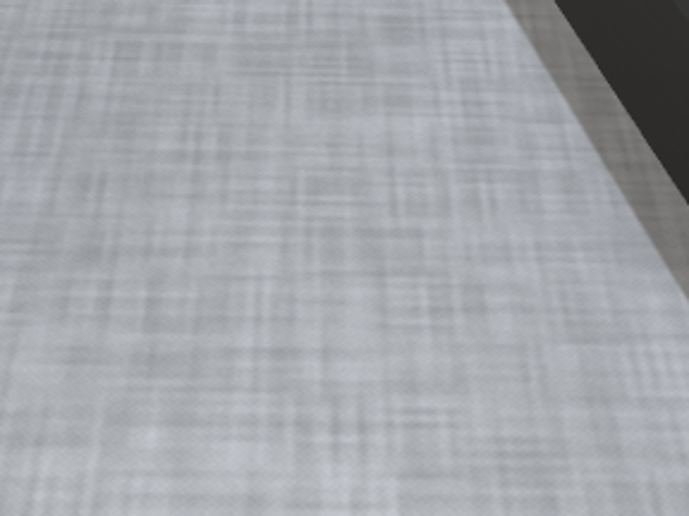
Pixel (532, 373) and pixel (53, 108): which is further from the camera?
pixel (53, 108)
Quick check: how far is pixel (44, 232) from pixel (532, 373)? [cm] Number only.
6.8
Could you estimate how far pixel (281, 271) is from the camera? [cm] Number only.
17.2
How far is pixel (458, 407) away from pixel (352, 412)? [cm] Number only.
1.3
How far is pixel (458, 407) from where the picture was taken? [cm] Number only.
15.6
